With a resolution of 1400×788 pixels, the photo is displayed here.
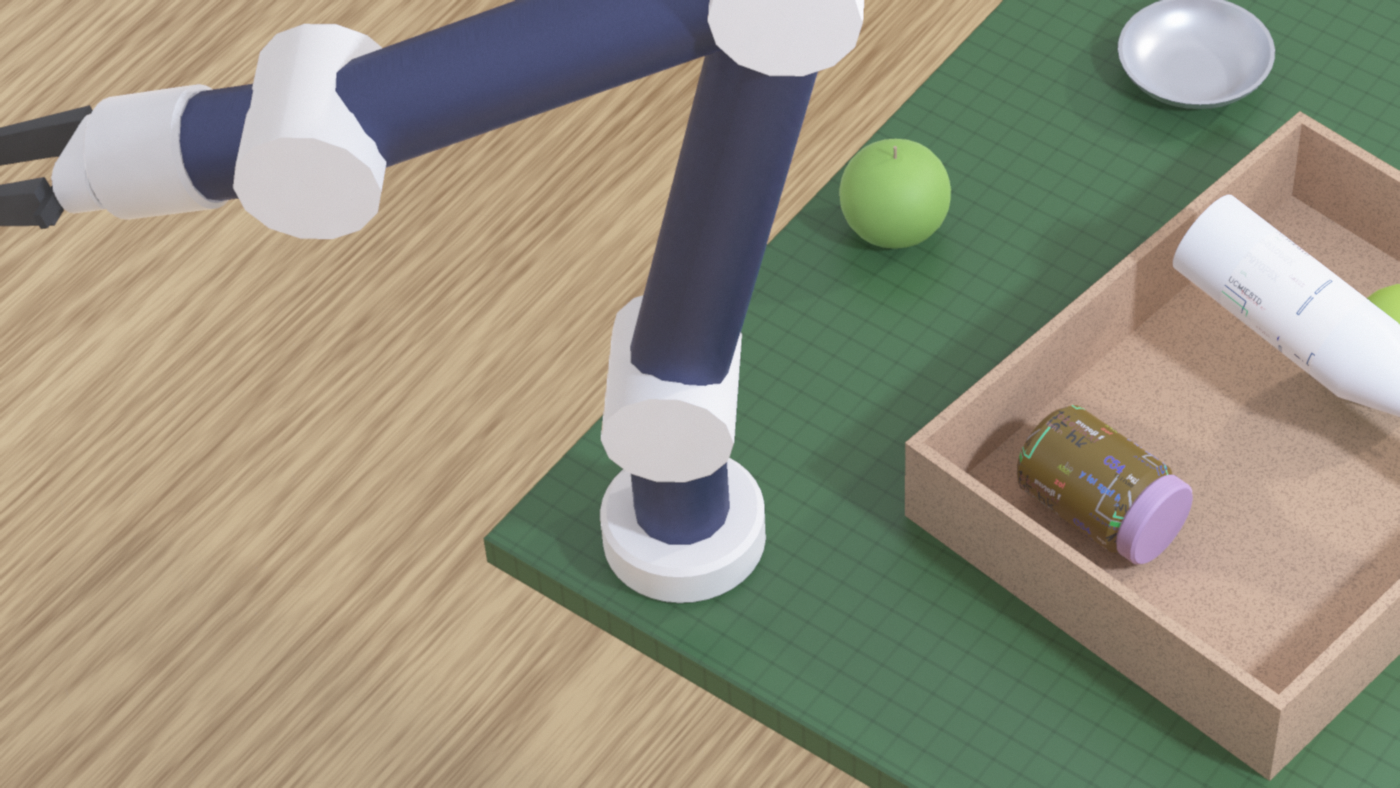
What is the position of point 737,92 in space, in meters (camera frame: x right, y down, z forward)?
(0.020, -0.163, 1.744)

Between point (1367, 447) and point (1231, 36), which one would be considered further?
point (1231, 36)

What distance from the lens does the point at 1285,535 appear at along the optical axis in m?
2.08

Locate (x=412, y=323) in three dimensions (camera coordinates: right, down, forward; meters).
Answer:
(-0.281, -0.069, 3.159)

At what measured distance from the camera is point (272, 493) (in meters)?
3.03

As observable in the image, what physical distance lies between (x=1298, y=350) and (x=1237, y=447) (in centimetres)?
9.4

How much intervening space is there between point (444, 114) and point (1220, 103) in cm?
76.7

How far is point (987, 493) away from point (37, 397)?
4.509 ft

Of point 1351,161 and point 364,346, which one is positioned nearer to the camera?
point 1351,161

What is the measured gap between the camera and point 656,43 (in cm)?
170.2

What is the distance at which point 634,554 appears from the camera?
6.725ft

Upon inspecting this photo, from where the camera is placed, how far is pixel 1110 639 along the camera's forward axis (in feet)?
6.57

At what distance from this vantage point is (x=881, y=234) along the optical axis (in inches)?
87.38

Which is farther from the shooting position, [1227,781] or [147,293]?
[147,293]

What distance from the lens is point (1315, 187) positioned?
2.24m

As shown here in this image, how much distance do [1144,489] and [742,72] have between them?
0.46 metres

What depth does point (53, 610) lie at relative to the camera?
2952mm
